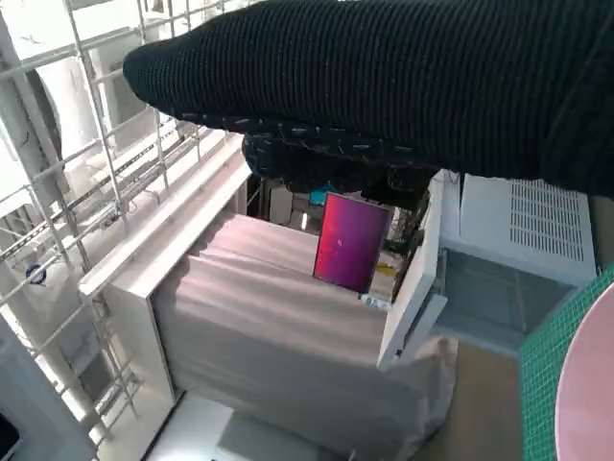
depth to the glove seen at 383,86:
68 mm
the spot at pixel 516,81 depth:
61 mm
range to the spot at pixel 316,61:
69 mm
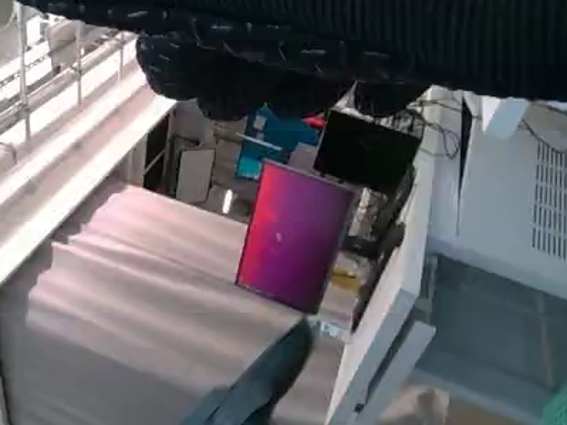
depth to the spot at pixel 272,20:
73 mm
the spot at pixel 486,7 depth:
65 mm
range to the spot at pixel 280,13:
72 mm
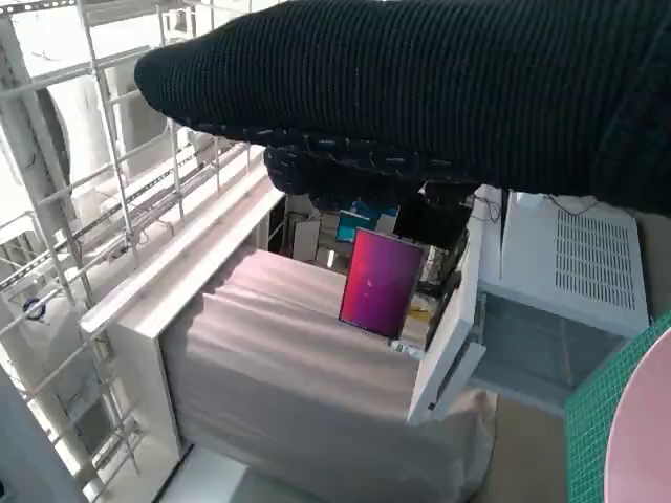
depth to the spot at pixel 450,51:
77 mm
